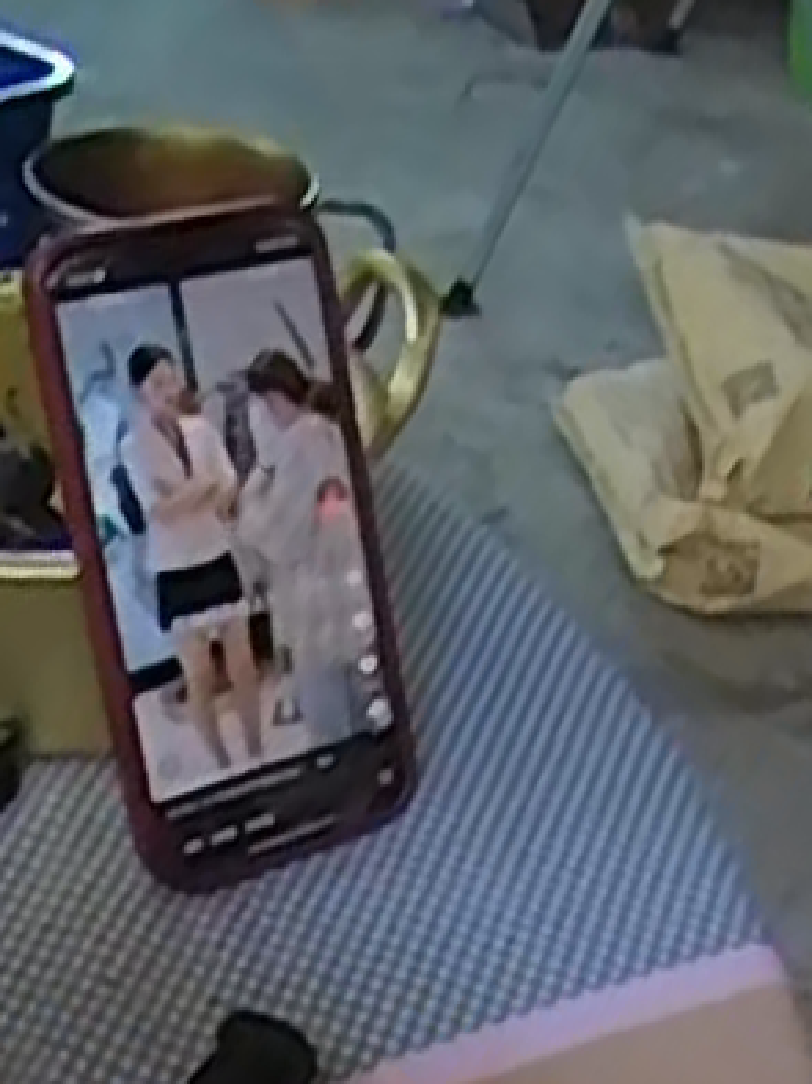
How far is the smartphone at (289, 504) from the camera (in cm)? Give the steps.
Opposite edges: (167, 211), (298, 859)
True size across the view: about 16.1 cm
Apparent size = sqrt((298 - 167)^2 + (859 - 211)^2) = 661 px
Focal length: about 1990 px
Depth = focal length * true size / apparent size = 1990 * 16.1 / 661 = 48.5 cm
